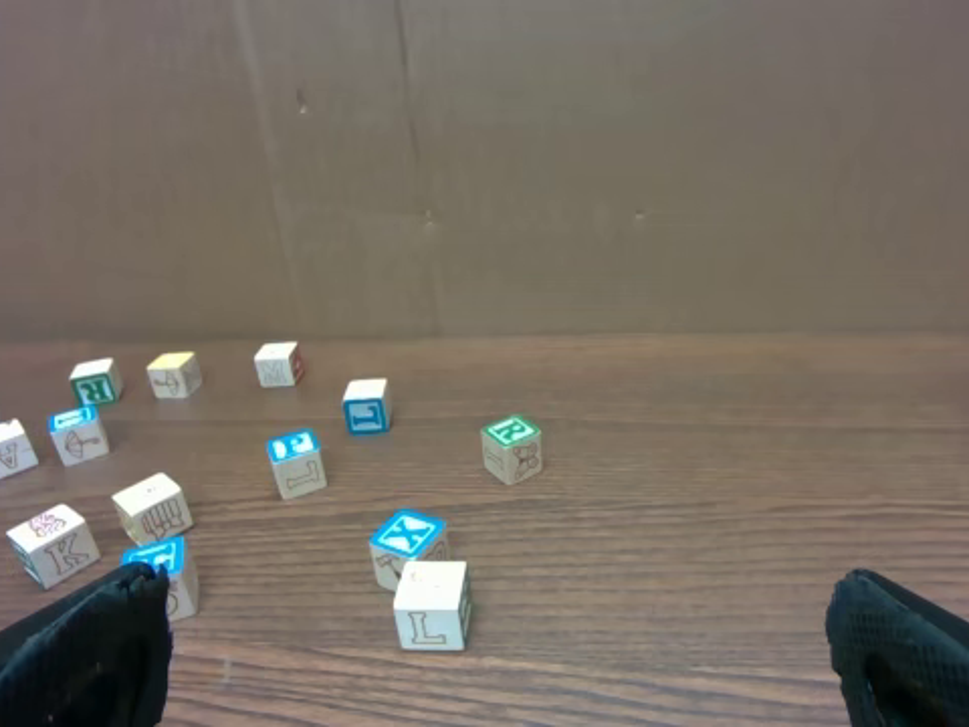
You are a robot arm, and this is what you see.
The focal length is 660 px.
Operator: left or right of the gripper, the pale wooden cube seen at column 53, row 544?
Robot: Left.
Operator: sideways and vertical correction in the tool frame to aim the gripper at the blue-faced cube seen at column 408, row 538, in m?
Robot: Left: 0.057 meters, then down: 0.152 meters.
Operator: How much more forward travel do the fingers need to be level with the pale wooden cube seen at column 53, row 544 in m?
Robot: 0.211 meters.
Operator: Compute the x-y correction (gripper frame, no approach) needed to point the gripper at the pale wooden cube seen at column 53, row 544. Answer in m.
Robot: Left: 0.258 meters, then down: 0.171 meters.
